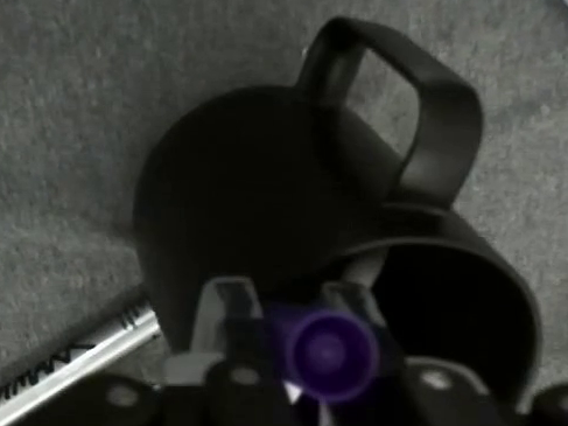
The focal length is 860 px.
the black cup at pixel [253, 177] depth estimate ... 0.222 m.
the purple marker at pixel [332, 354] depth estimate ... 0.153 m.
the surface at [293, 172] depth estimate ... 0.218 m.
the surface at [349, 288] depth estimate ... 0.168 m.
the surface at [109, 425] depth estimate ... 0.109 m.
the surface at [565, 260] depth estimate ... 0.393 m.
